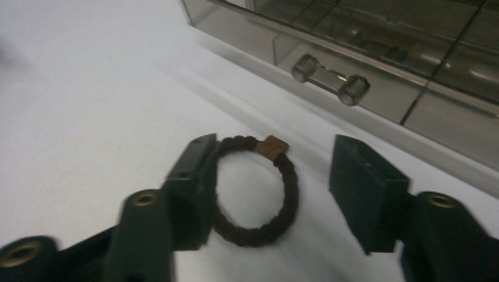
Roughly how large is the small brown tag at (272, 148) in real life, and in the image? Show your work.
True span ≈ 1.4 cm
Opposite edges: (260, 141), (280, 153)
Span in pixels = √((280 - 260)² + (153 - 141)²) = 23 px
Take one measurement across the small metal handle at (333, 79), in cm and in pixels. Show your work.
True span ≈ 3.4 cm
Opposite edges: (296, 62), (363, 94)
Span in pixels = √((363 - 296)² + (94 - 62)²) = 74 px
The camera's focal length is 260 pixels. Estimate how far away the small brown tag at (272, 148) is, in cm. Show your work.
Distance from the camera = focal length · true span / span in pixels = 260 · 1.4 / 23 = 15.8 cm
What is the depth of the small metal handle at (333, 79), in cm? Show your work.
Distance from the camera = focal length · true span / span in pixels = 260 · 3.4 / 74 = 11.9 cm
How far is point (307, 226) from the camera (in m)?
0.130
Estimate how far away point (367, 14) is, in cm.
15.5
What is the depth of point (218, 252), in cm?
12.9
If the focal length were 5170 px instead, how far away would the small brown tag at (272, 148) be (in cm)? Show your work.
Distance from the camera = focal length · true span / span in pixels = 5170 · 1.4 / 23 = 314.7 cm
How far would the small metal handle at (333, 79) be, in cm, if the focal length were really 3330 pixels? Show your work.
Distance from the camera = focal length · true span / span in pixels = 3330 · 3.4 / 74 = 153.0 cm
